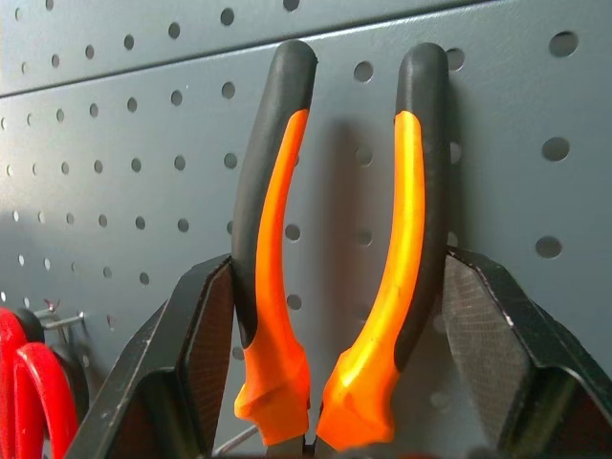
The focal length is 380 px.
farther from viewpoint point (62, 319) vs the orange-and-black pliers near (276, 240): point (62, 319)
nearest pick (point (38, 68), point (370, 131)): point (370, 131)
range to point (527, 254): 10 centimeters
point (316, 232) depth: 12 centimeters
